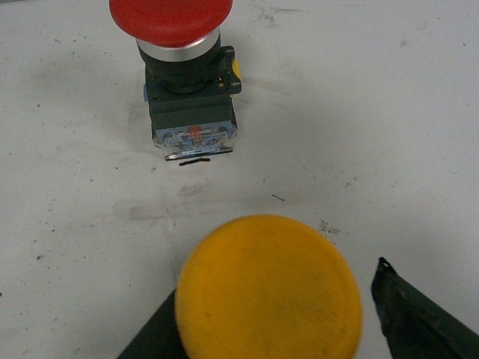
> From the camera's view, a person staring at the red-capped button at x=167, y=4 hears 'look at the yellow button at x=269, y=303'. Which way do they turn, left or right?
Right.
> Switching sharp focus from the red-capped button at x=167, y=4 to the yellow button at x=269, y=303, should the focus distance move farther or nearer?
Nearer.
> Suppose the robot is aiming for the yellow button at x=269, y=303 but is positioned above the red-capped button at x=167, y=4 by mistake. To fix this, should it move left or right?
Right.
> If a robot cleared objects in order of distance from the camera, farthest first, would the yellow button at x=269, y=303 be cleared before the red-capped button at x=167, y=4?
No.
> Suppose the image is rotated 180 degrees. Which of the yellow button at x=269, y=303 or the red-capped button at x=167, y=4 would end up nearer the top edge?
The yellow button.
